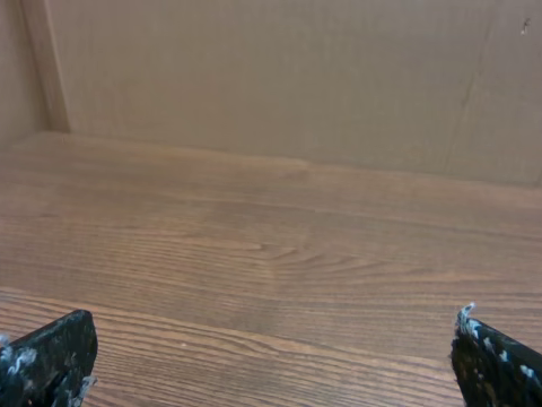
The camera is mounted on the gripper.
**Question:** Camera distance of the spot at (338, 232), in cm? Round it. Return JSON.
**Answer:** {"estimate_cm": 44}

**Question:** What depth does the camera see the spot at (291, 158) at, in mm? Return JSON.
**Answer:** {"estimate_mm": 631}

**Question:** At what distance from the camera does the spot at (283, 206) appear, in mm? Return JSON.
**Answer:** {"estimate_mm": 490}

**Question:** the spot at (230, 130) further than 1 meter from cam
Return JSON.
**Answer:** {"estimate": false}

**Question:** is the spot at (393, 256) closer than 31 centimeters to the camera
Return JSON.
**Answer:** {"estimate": false}

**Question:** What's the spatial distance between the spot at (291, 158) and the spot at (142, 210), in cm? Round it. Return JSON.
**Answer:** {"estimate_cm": 27}

